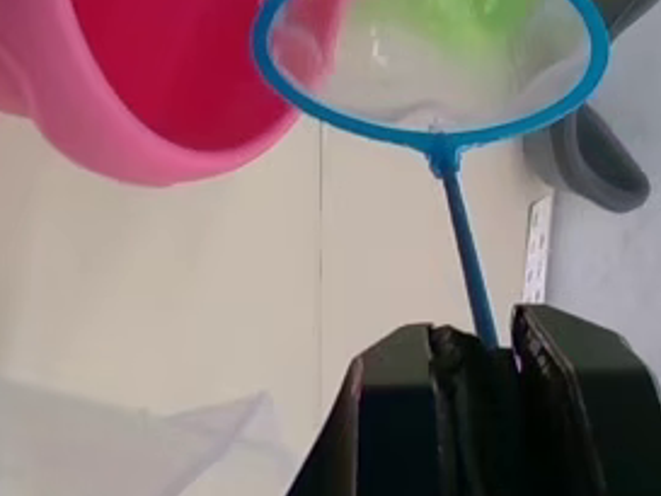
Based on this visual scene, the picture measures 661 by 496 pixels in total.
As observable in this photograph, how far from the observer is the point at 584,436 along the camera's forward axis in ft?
0.214

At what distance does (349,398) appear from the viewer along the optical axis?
0.072 metres

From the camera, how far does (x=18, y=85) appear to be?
19.7cm

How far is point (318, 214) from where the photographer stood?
1.458 ft

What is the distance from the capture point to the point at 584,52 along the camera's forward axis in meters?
0.195

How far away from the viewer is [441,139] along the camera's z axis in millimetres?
181
